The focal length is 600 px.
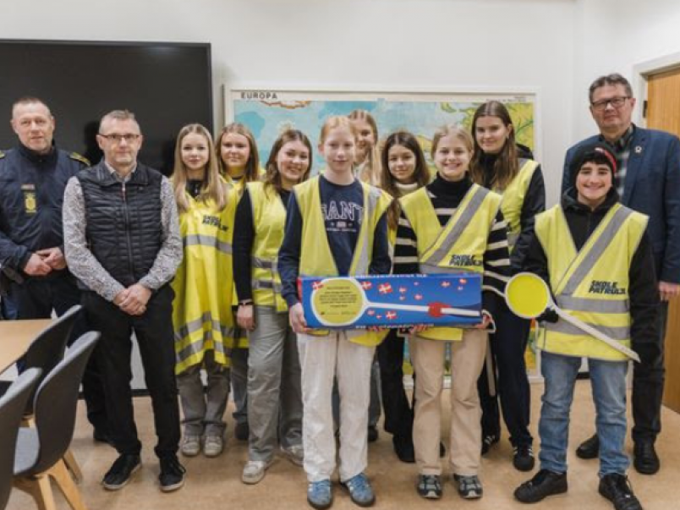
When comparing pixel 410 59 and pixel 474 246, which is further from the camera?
pixel 410 59

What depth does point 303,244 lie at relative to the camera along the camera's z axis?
224cm

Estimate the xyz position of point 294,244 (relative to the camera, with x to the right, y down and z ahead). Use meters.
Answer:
(-0.17, -0.04, 2.26)

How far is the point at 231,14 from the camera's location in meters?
3.47

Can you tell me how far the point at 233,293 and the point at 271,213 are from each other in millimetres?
465

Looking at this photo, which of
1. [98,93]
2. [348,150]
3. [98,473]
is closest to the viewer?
[348,150]

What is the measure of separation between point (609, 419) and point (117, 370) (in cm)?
192

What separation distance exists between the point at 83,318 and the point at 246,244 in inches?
30.6

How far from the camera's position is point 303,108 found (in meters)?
3.52

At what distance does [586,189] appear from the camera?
2.21 metres

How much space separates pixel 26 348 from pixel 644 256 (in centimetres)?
221

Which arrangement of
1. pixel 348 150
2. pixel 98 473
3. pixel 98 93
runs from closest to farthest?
pixel 348 150, pixel 98 473, pixel 98 93

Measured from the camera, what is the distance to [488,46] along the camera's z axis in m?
3.71

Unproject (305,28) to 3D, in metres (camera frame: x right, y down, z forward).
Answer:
(-0.20, -1.35, 3.54)

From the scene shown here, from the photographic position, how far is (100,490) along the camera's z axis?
8.03 feet

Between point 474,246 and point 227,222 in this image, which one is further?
point 227,222

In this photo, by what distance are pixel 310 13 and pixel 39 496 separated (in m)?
2.88

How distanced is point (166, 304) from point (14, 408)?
3.38ft

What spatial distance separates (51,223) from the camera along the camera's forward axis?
8.76 ft

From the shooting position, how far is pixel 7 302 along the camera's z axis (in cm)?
278

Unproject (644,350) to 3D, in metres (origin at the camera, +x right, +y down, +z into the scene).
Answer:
(1.11, 0.35, 2.21)

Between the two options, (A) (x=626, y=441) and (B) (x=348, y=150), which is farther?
(A) (x=626, y=441)

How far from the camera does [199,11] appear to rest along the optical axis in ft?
11.3
